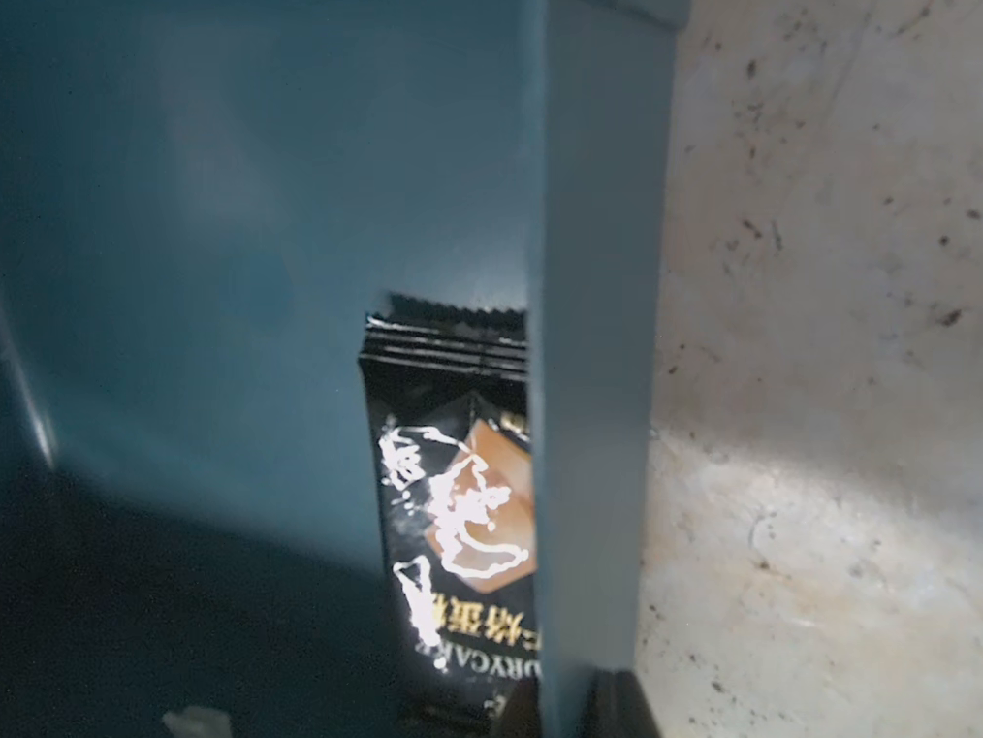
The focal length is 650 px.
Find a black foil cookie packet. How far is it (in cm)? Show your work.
Pixel: (439, 360)
Endpoints: (440, 306), (462, 723)
Size in pixels = √((462 - 440)² + (723 - 306)²) = 418 px
True size ≈ 8.2 cm
Depth = focal length · true size / size in pixels = 650 · 8.2 / 418 = 12.8 cm
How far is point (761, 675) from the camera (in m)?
0.135
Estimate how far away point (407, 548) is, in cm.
12.7
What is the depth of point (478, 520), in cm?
12.1
